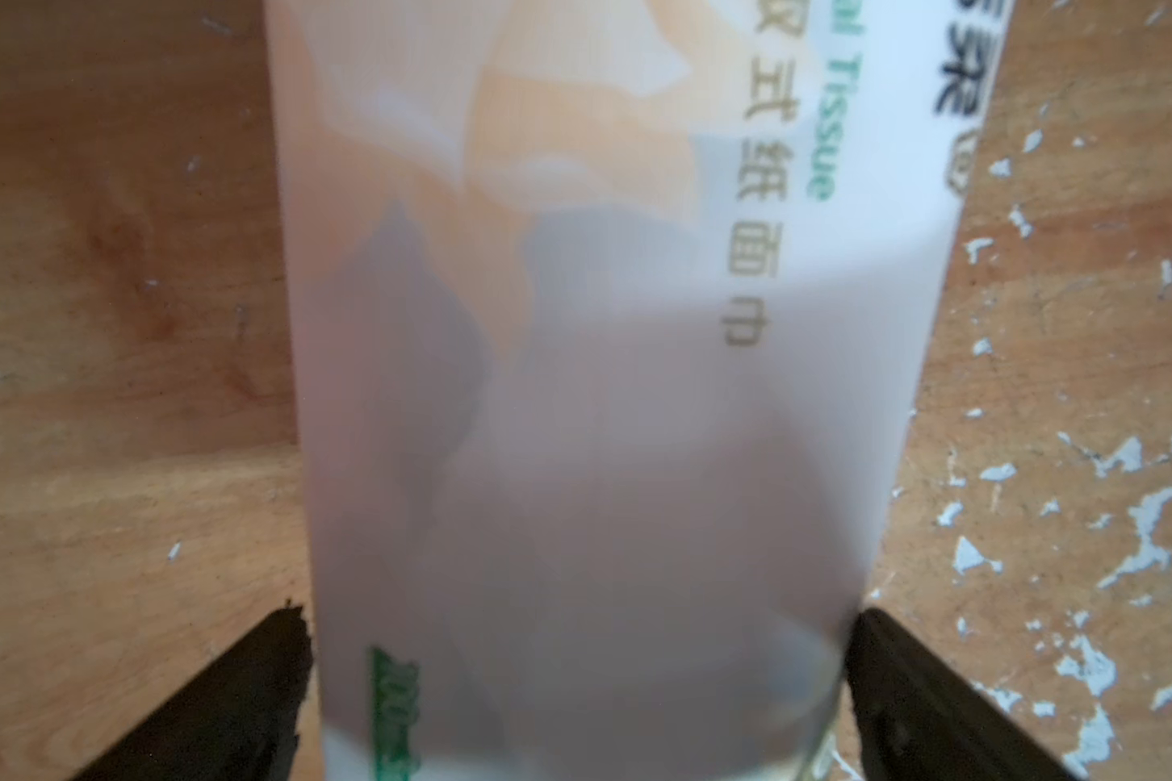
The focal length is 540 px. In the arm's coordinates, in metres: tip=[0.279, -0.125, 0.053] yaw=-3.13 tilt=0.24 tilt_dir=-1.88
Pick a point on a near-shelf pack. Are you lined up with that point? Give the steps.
Near-shelf pack: at (609, 276)
Where the gripper would land: (570, 632)
Error right in the picture ≈ 0.004 m
Error up in the picture ≈ 0.062 m
Picture right, in the arm's axes = (cos(yaw), sin(yaw)) = (cos(-3.13), sin(-3.13)) = (-1.000, -0.012)
Picture up, in the arm's axes = (-sin(yaw), cos(yaw)) = (0.012, -1.000)
Move = error right × picture right + error up × picture up = 0.004 × (-1.000, -0.012) + 0.062 × (0.012, -1.000) = (-0.003, -0.062) m
Target = tip + move = (0.279, -0.125) + (-0.003, -0.062) = (0.276, -0.187) m
Length of the move = √((-0.003)² + (-0.062)²) = 0.062 m
Lined up (within 0.02 m)? 0.062 ≥ 0.02, so no
